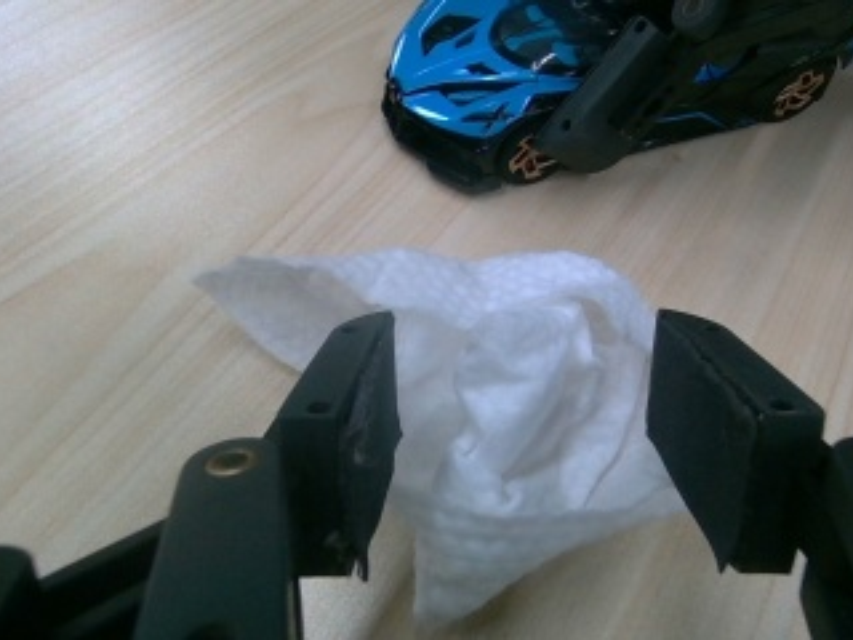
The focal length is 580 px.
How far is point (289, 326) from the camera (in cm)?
12.5
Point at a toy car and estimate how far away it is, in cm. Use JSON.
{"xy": [542, 86], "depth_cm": 15.6}
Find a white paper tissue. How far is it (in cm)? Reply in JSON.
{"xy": [566, 465], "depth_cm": 9.8}
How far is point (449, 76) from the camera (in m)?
0.162
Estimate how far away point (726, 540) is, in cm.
7.4
